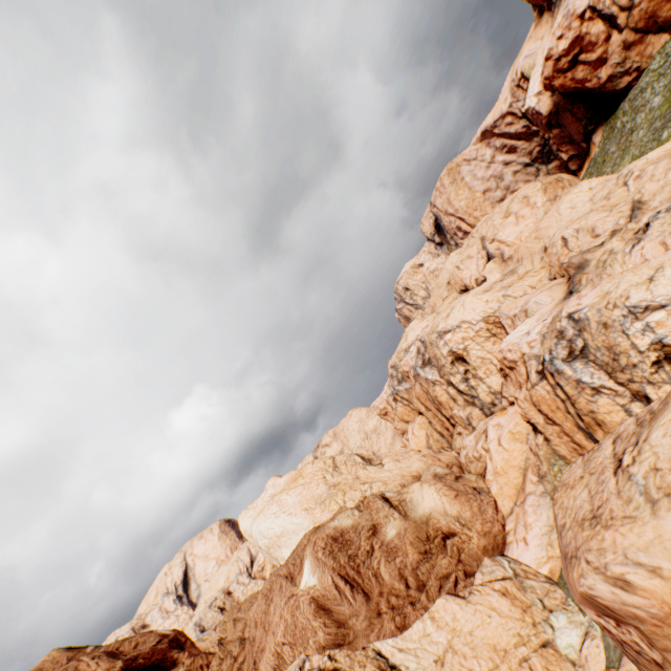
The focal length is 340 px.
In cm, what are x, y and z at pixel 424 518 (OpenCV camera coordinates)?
(663, 1369, 2511)

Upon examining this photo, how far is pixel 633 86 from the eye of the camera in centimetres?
3922

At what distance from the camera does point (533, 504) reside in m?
23.8

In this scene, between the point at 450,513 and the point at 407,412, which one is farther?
the point at 407,412

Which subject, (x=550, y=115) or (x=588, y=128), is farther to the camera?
(x=550, y=115)

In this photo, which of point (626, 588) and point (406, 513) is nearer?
point (626, 588)

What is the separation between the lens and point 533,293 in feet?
117

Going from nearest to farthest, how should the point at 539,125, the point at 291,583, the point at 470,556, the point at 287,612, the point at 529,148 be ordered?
the point at 287,612
the point at 291,583
the point at 470,556
the point at 539,125
the point at 529,148

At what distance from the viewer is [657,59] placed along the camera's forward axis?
35750 millimetres

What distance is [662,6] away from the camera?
33.8 meters

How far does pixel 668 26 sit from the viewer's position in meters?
34.6

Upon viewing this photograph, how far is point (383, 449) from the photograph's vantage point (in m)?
68.0

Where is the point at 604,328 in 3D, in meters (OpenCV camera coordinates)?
(14.04, -0.36, 17.52)

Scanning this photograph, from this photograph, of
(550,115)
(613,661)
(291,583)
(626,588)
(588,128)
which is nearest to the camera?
(626,588)

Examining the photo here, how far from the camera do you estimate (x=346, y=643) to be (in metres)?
18.9

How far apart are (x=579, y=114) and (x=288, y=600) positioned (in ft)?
219

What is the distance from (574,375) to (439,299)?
4940 cm

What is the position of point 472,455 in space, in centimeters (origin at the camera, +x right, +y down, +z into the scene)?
(1293, 1134, 3170)

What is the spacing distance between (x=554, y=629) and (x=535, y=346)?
15.7 meters

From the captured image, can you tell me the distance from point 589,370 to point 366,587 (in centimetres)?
1839

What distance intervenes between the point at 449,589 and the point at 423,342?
3056 cm

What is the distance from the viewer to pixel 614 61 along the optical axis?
128 ft

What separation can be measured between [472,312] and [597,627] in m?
29.9
